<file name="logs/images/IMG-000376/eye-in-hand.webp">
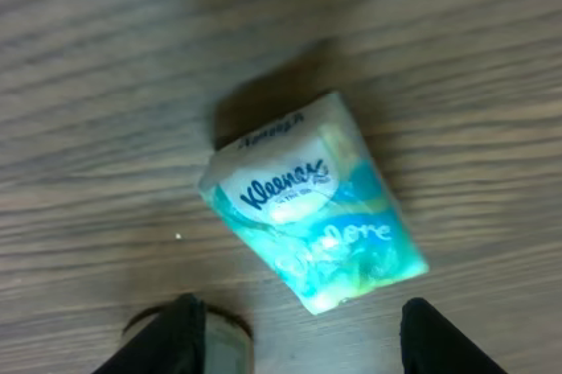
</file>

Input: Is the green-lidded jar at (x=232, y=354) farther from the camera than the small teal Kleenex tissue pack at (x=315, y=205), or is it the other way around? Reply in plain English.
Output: Of the green-lidded jar at (x=232, y=354) and the small teal Kleenex tissue pack at (x=315, y=205), the one sitting further away is the green-lidded jar.
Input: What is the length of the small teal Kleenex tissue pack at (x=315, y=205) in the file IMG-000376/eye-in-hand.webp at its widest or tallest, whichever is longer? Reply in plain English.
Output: A ruler laid along the small teal Kleenex tissue pack at (x=315, y=205) in the file IMG-000376/eye-in-hand.webp would read about 7.1 centimeters.
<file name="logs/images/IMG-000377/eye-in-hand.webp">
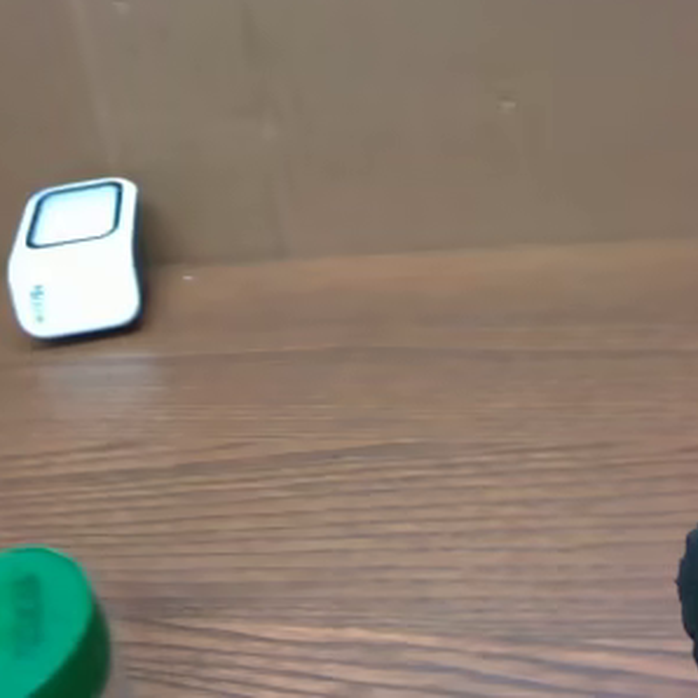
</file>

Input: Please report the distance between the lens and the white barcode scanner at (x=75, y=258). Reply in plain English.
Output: The white barcode scanner at (x=75, y=258) lies at roughly 54.0 centimeters from the camera.
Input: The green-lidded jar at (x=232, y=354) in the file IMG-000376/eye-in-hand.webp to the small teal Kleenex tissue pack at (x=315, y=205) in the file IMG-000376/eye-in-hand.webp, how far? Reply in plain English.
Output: A string stretched from the green-lidded jar at (x=232, y=354) in the file IMG-000376/eye-in-hand.webp to the small teal Kleenex tissue pack at (x=315, y=205) in the file IMG-000376/eye-in-hand.webp would measure 10.0 centimeters.
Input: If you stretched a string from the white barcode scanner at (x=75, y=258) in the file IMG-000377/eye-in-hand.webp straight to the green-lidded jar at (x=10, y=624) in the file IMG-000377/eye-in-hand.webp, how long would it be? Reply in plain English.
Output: The vector from the white barcode scanner at (x=75, y=258) in the file IMG-000377/eye-in-hand.webp to the green-lidded jar at (x=10, y=624) in the file IMG-000377/eye-in-hand.webp has a length of 34.6 centimeters.
